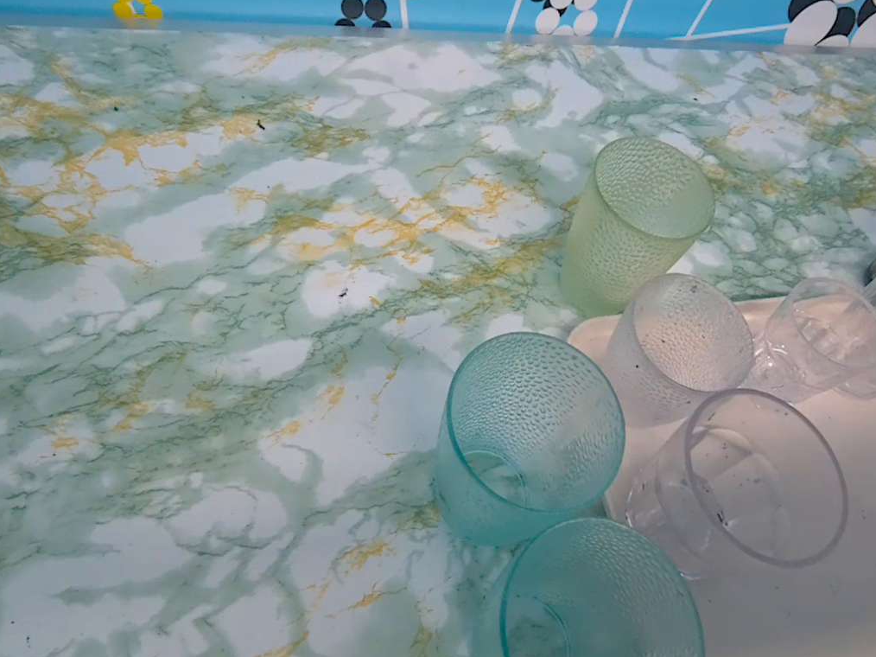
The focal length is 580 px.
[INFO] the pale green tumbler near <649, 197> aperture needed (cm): 6.7
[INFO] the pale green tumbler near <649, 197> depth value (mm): 345
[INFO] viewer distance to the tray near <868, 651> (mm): 345
